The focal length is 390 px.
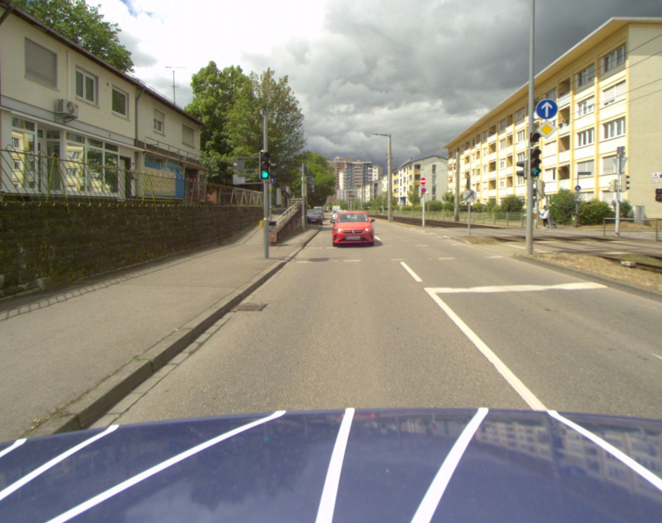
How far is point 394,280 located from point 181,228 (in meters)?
7.56

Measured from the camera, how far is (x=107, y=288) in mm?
8031

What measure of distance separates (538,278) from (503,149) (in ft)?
158

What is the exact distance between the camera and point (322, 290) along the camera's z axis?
326 inches

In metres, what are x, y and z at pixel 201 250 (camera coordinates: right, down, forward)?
(-4.67, -0.46, 14.70)

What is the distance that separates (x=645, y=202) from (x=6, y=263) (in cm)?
3355

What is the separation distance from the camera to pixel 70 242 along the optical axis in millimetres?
7939

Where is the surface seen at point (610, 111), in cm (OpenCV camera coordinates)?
(2127, -1129, 2765)

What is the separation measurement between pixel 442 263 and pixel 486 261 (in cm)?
139

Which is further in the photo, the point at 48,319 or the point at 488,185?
the point at 488,185

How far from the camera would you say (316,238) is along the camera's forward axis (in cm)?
2244

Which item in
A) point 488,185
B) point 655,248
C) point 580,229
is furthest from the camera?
point 488,185

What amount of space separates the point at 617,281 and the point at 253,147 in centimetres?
2416

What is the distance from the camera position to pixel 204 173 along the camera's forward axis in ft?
100

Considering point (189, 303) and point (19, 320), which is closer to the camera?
point (19, 320)

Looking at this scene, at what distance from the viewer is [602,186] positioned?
96.8ft

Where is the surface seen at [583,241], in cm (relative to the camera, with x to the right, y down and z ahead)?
(1221, -100, 1843)

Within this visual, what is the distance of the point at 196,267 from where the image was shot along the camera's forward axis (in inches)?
426

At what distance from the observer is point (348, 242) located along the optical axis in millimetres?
15500

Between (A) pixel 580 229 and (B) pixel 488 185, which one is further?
(B) pixel 488 185

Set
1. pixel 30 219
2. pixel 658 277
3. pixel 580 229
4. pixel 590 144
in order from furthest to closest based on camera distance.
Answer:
pixel 590 144, pixel 580 229, pixel 658 277, pixel 30 219

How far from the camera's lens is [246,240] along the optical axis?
59.9ft

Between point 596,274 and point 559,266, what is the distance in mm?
1042
